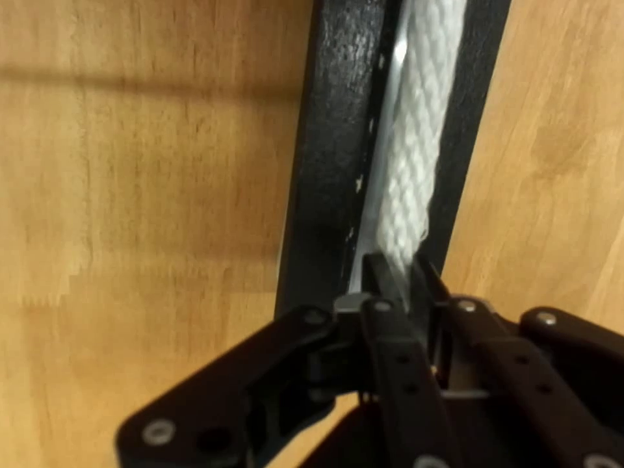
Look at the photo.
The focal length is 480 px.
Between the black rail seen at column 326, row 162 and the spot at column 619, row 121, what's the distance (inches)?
7.4 in
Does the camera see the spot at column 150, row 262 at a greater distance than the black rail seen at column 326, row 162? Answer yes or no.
yes
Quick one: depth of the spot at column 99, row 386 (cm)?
25.2 cm
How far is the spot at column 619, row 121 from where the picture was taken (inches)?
10.3 in
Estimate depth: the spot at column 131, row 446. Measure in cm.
7.9 cm
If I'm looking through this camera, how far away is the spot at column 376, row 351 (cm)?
10.0 cm
